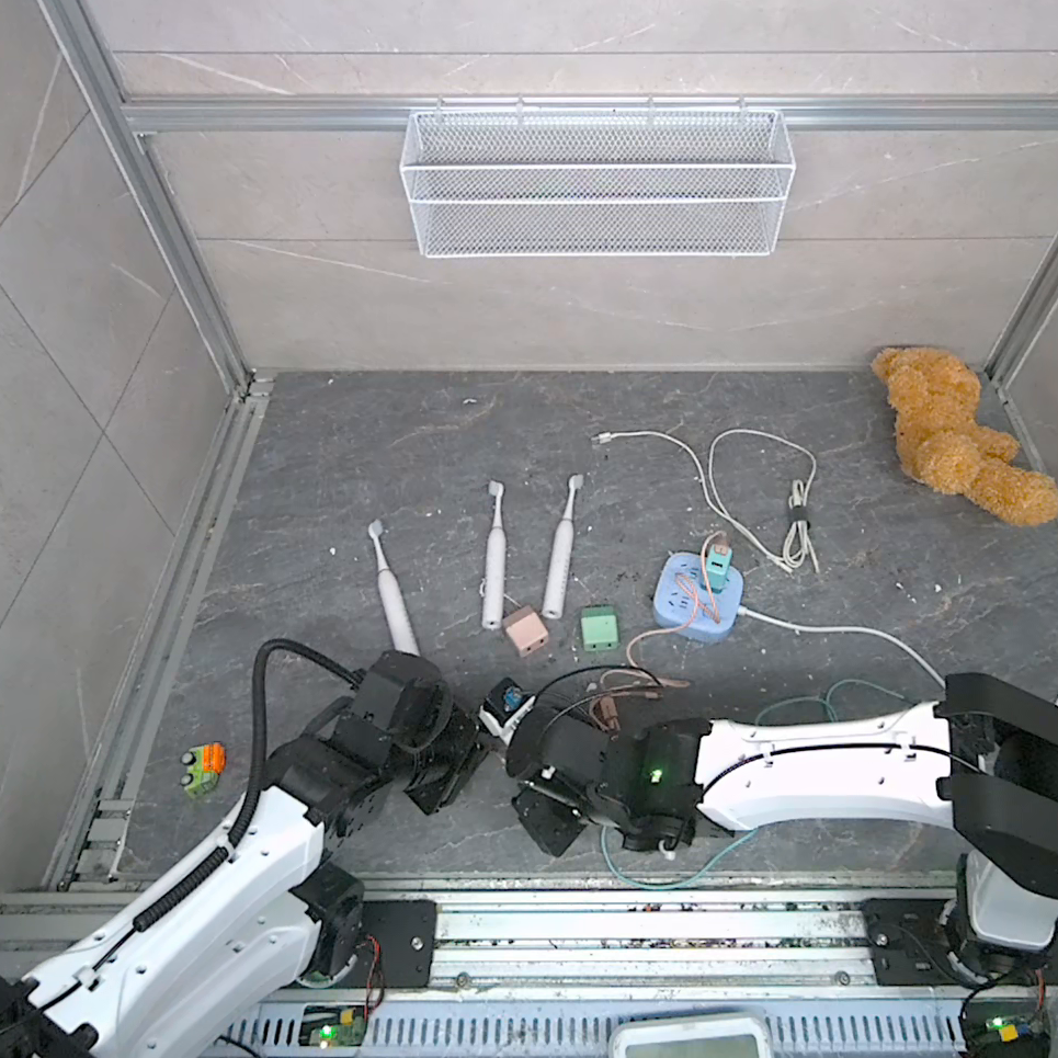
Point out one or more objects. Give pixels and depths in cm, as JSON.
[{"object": "pink charger plug", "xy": [527, 633], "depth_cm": 93.8}, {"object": "white wire mesh basket", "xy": [476, 170], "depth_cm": 87.4}, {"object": "brown teddy bear", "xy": [935, 398], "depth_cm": 108.4}]
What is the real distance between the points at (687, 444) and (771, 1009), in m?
0.651
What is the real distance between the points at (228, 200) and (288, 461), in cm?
35.5
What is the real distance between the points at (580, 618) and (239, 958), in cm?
47.6
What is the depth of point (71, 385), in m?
0.872
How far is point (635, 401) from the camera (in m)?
1.200
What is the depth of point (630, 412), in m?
1.189
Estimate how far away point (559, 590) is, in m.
0.977
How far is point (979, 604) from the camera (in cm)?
98.9
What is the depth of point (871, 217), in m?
1.065
